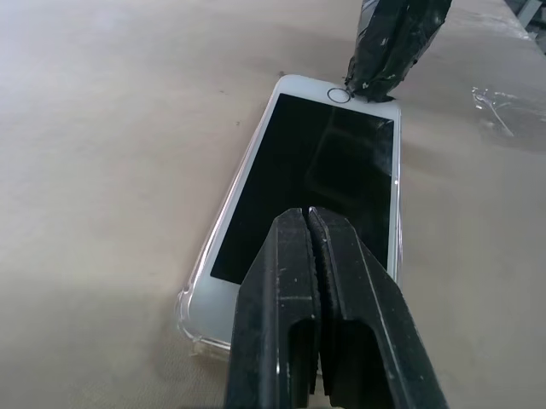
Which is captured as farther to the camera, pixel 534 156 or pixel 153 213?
pixel 534 156

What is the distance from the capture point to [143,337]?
9.0 centimetres

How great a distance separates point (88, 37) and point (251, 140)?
117 millimetres

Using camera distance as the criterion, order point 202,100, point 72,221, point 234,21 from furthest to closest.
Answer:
point 234,21
point 202,100
point 72,221

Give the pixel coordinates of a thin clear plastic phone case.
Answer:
(192, 319)

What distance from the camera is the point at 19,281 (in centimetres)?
9.5

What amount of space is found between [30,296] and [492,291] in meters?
0.144

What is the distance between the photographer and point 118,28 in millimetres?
183

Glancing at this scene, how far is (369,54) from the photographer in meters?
0.135

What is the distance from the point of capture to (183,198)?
0.118m

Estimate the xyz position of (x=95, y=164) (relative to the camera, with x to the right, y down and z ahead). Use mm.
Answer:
(-66, -15, 123)

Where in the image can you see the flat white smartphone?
[321,183]

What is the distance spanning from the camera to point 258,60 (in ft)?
0.581

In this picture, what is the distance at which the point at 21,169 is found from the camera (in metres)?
0.118

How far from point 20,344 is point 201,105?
109mm

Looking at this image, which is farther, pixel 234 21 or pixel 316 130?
pixel 234 21

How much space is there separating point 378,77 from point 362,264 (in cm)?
10.2

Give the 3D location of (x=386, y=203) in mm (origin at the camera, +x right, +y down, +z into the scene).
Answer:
(40, -1, 119)

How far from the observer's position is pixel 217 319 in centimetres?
8.9
